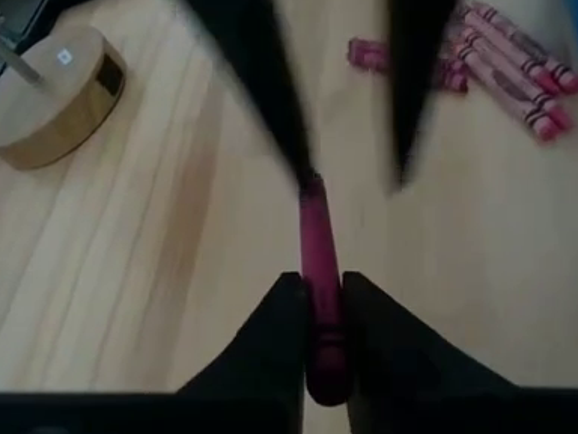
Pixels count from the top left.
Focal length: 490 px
### gripper has to go left to reach the magenta crayon at column 541, row 98?
no

### in my own camera frame should I move up or down so I'm pointing straight at the magenta crayon at column 541, row 98
up

